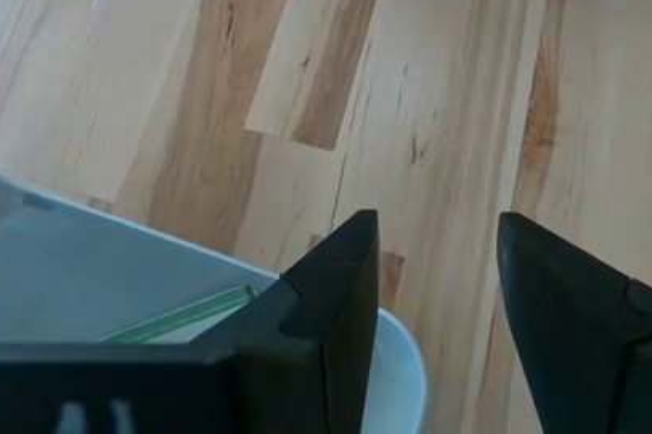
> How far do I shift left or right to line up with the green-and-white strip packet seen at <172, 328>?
Left 0.107 m.
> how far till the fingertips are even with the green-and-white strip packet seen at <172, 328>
0.084 m.
